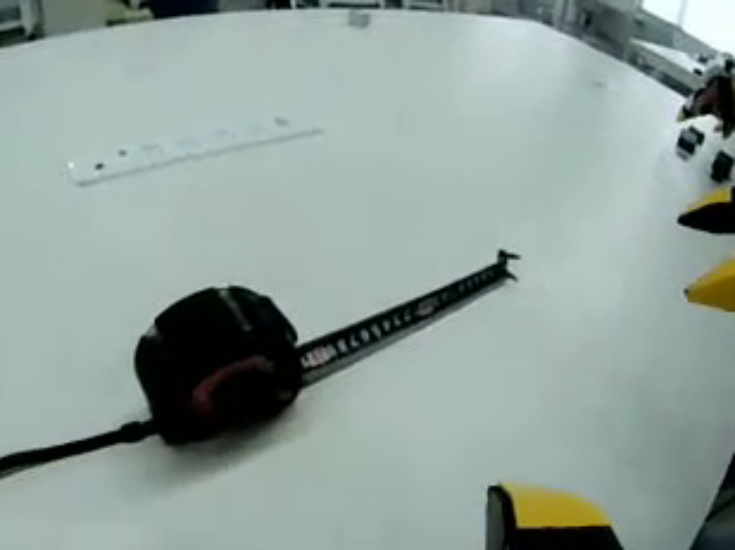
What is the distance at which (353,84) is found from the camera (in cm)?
74.1

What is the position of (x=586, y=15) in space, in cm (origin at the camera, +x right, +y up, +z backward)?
(217.8, 226.9, -390.3)

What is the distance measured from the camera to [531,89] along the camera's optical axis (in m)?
0.927

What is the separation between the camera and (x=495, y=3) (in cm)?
394.2

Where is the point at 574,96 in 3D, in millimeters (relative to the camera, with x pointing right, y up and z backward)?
(464, 363, -971)

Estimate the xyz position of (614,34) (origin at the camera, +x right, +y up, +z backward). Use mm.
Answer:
(2440, 2092, -3884)

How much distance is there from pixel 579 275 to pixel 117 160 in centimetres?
48.4

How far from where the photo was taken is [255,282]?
373 mm

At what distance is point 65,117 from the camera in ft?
1.701

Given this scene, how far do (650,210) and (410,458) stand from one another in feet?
1.784

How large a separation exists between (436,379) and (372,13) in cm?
115.0

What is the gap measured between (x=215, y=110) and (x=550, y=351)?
0.476 meters

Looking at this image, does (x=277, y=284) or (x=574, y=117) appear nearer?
(x=277, y=284)

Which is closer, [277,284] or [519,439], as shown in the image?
[519,439]

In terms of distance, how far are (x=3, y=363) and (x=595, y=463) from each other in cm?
40.8

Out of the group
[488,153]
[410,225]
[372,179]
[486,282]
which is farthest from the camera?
[488,153]

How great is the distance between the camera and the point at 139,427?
0.258 m

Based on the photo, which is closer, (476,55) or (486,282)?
(486,282)

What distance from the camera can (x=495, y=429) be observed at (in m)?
0.318

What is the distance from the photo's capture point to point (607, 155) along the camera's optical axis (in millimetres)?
747

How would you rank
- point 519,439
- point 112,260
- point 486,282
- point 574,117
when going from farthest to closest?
point 574,117 → point 486,282 → point 112,260 → point 519,439

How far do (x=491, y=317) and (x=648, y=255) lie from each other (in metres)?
0.280

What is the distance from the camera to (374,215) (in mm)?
470
